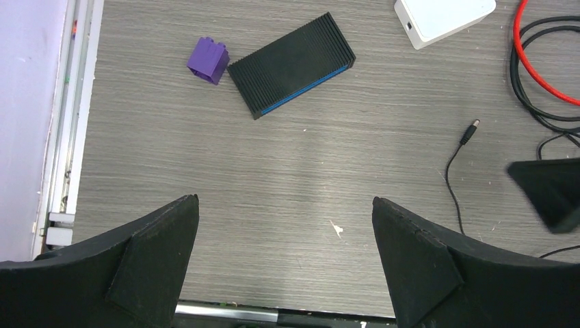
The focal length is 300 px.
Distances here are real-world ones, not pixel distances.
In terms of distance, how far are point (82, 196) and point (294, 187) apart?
25.9 cm

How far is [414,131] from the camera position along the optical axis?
0.364 m

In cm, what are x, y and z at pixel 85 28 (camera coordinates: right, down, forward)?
(-26.7, -18.0, 38.2)

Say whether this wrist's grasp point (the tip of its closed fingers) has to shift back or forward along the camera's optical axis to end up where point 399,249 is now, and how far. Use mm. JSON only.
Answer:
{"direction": "back", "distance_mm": 37}

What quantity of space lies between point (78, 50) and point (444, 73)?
475 mm

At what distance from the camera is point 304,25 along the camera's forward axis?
34.3 centimetres

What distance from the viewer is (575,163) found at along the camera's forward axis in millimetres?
223

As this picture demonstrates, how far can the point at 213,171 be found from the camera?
0.360 meters

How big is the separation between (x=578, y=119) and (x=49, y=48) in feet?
2.262

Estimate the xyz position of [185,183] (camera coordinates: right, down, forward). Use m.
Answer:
(-0.127, 0.021, 0.359)

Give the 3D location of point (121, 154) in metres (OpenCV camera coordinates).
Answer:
(-0.207, -0.014, 0.360)

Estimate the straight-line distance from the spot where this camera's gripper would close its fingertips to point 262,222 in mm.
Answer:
216

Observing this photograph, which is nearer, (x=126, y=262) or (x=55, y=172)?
(x=126, y=262)

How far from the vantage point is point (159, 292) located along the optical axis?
0.338 ft

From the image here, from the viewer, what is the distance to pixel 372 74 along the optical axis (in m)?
0.368

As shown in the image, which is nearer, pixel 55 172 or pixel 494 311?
pixel 494 311

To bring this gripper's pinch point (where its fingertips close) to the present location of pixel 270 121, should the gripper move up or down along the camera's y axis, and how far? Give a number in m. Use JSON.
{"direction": "up", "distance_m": 0.072}

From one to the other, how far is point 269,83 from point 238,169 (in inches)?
4.29

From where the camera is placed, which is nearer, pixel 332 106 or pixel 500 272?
pixel 500 272

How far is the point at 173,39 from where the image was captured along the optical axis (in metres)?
0.369

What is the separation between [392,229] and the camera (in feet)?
0.390

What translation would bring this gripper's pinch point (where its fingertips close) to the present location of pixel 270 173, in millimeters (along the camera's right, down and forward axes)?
(-21, -9, 211)

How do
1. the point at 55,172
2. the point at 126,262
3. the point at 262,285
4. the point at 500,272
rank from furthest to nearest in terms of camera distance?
1. the point at 55,172
2. the point at 262,285
3. the point at 126,262
4. the point at 500,272

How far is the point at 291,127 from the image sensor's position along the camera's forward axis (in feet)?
1.193

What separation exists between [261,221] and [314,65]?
19.3 cm

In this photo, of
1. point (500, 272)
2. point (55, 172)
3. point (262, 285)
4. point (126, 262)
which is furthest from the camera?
point (55, 172)

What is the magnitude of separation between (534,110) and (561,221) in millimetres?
193
